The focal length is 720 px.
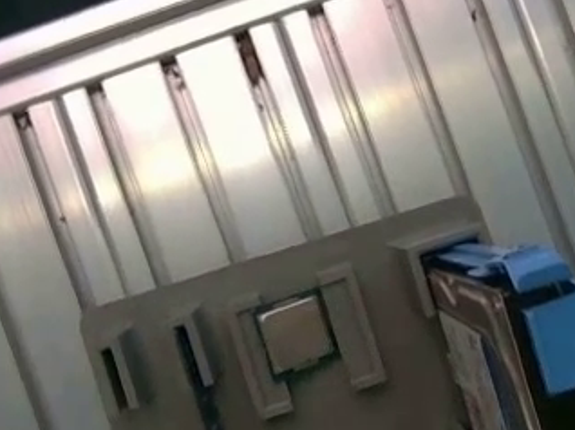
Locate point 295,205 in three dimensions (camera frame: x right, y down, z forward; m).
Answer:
(0.005, -0.005, 0.368)

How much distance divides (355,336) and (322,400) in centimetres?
3.6

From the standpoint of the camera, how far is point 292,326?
0.35 meters

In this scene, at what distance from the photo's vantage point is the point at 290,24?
36.8cm

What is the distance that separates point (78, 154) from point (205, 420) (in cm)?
14.8

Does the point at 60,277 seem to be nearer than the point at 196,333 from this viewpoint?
No

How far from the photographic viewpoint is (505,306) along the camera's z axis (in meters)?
0.21

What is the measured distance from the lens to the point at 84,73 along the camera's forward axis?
0.37 metres

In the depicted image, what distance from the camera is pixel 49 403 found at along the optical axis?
368mm

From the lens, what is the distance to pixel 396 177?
0.37 meters

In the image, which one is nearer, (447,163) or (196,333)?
(196,333)

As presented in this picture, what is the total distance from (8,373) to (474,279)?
0.25 meters

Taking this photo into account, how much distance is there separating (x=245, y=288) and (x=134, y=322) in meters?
0.06

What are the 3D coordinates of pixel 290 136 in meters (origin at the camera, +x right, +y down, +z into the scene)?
(0.002, -0.040, 0.368)

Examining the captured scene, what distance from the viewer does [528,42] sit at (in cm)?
36.9

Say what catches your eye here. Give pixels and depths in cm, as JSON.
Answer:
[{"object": "square chip", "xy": [293, 336], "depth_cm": 34.8}, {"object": "disk", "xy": [527, 344], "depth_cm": 20.8}]

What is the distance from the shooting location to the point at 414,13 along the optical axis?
36.8 centimetres

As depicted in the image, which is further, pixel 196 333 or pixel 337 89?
pixel 337 89
